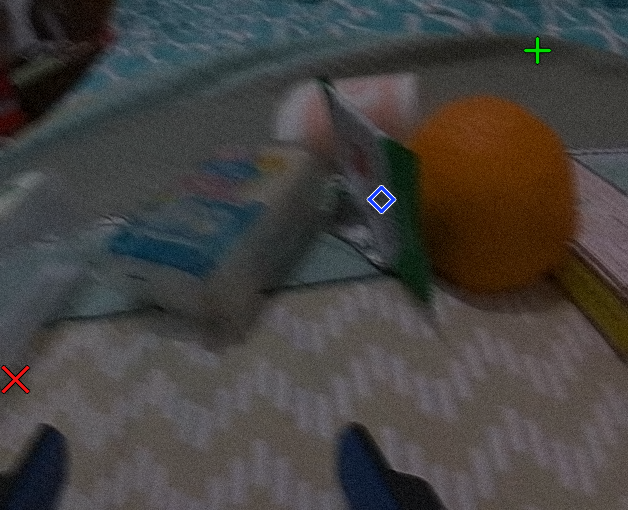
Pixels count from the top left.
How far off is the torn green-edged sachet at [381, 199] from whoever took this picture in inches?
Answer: 7.1
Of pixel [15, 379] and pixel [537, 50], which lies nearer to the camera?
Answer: pixel [15, 379]
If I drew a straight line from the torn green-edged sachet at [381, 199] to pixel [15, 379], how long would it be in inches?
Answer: 7.0
